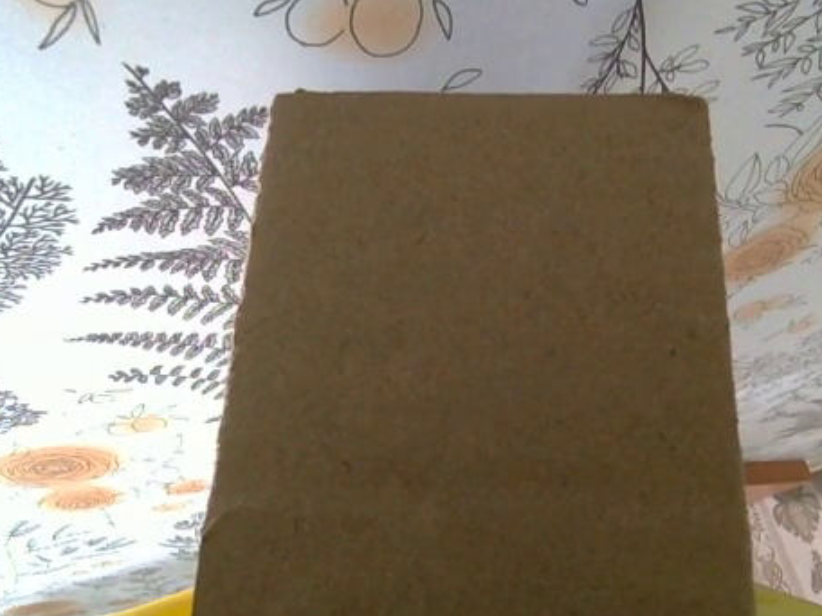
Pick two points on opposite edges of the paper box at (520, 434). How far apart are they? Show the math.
Physical size ≈ 5.1 cm
Edge pixels: (220, 434), (736, 434)
Apparent size = 736 - 220 = 516 px
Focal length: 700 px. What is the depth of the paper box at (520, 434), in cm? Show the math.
Distance from the camera = focal length * physical size / apparent size = 700 * 5.1 / 516 = 6.9 cm
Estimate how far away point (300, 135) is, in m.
0.079
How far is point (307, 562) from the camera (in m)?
0.067
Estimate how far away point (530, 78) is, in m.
0.119
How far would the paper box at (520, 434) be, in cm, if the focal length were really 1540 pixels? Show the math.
Distance from the camera = focal length * physical size / apparent size = 1540 * 5.1 / 516 = 15.2 cm
